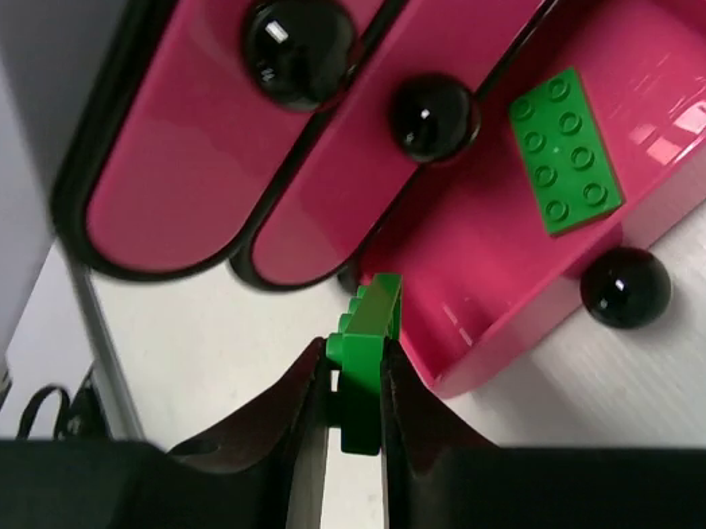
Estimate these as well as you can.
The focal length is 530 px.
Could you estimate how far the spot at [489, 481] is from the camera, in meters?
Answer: Around 0.031m
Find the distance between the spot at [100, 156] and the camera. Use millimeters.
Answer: Around 143mm
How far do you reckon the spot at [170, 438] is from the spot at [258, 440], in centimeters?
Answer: Around 41.2cm
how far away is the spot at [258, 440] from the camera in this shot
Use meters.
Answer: Around 0.079m
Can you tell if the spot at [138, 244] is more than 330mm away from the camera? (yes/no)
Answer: No
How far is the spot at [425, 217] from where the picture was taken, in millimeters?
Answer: Around 267mm
